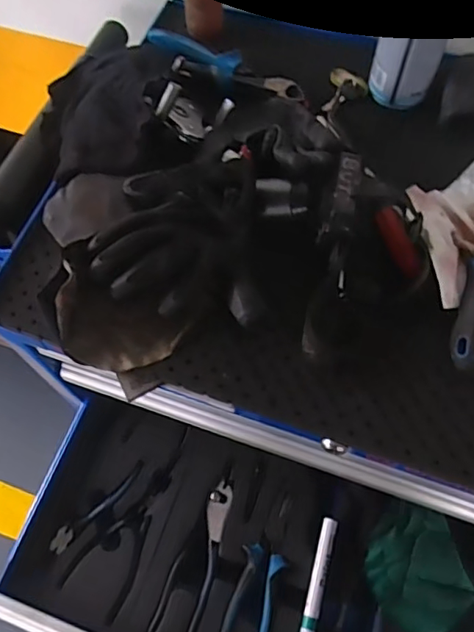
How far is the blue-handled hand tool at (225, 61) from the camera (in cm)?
56.0
